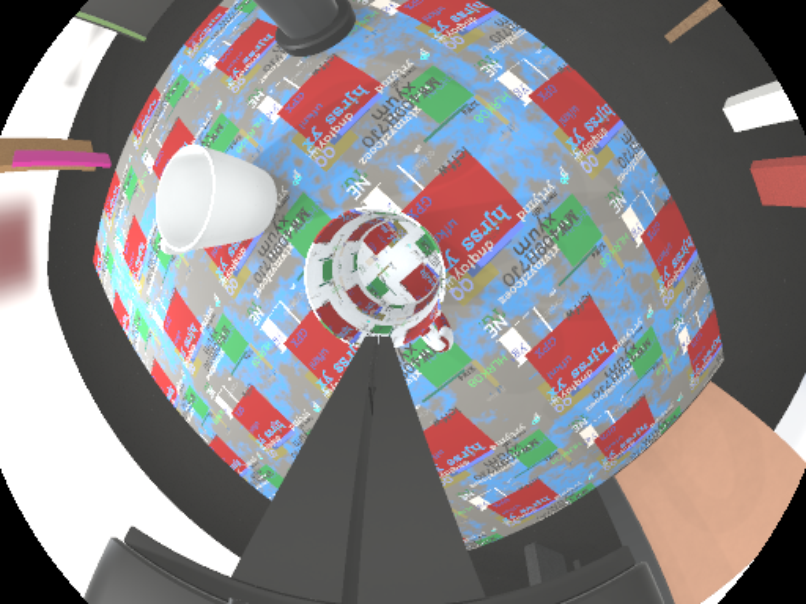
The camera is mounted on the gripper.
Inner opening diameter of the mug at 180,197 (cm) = 8.1
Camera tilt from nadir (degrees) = 16
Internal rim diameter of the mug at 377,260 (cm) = 7.5
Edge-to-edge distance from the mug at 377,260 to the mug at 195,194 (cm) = 9.0
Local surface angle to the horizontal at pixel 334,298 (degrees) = 90
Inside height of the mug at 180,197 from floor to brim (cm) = 8.8
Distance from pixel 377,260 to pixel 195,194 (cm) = 19.8
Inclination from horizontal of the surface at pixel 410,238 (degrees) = 0
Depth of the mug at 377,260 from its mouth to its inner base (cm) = 9.4
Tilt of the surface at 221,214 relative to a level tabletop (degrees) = 89
